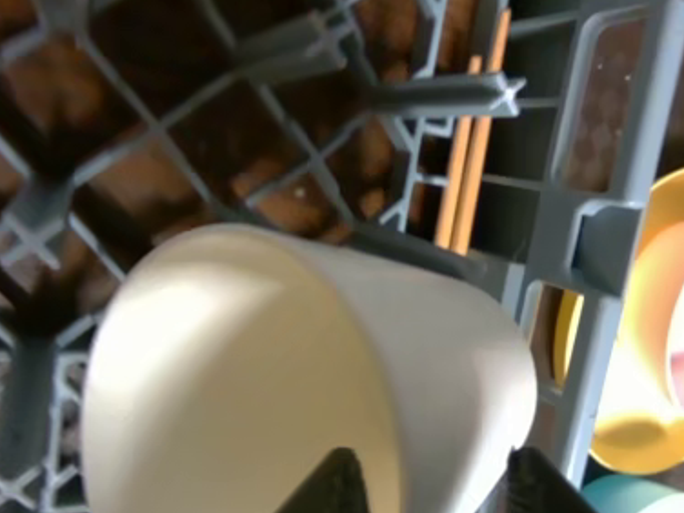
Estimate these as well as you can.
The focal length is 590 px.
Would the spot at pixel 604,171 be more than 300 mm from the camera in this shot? nope
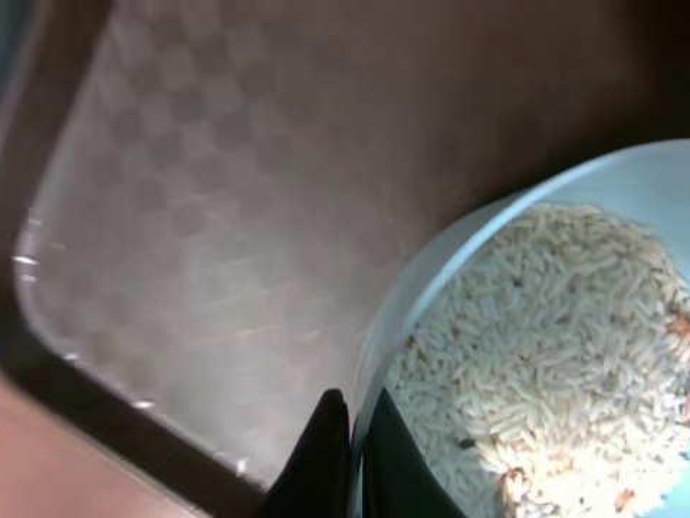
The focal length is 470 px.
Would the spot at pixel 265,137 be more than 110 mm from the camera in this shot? yep
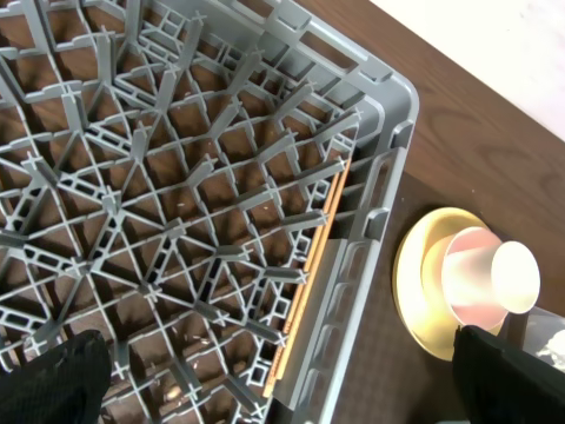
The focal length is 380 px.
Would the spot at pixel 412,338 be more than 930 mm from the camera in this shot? nope
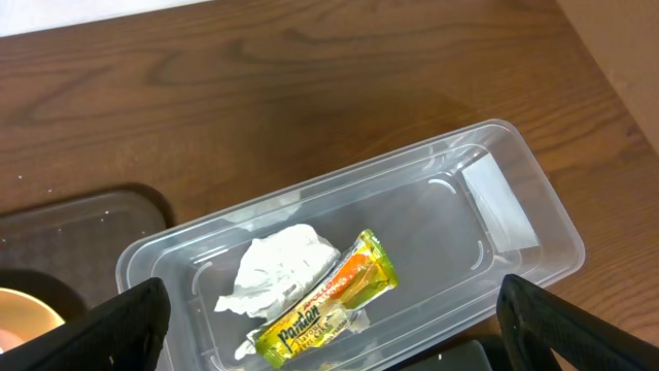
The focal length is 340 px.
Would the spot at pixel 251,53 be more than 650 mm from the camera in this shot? nope
